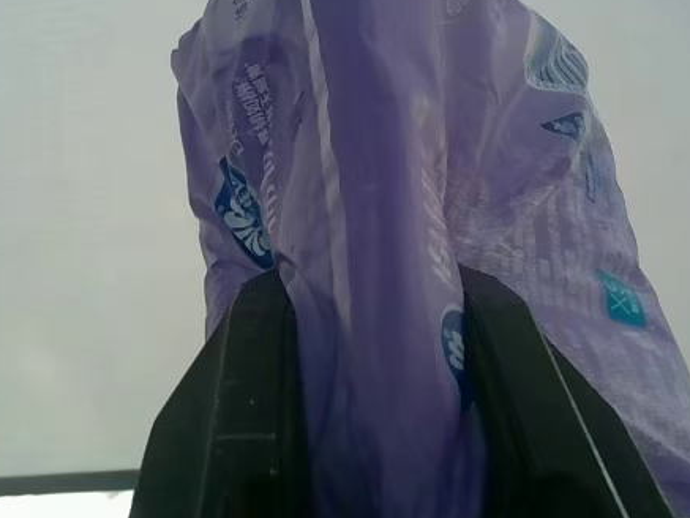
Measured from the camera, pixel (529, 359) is 0.07 m away.
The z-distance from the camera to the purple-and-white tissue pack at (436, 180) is 0.08 m.
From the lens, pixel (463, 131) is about 0.12 m away.
